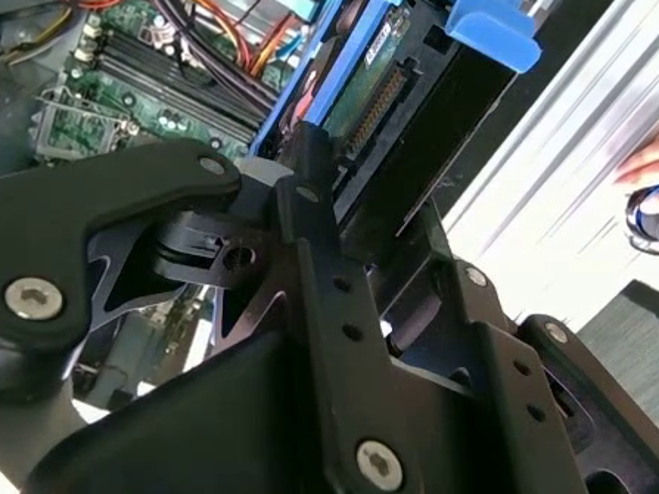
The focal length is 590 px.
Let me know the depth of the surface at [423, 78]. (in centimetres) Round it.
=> roughly 13 centimetres
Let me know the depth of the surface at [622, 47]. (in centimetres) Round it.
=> roughly 43 centimetres
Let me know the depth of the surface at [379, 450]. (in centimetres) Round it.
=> roughly 7 centimetres
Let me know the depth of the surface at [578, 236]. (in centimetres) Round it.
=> roughly 52 centimetres
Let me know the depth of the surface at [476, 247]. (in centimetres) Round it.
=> roughly 53 centimetres
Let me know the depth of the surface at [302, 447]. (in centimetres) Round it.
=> roughly 7 centimetres
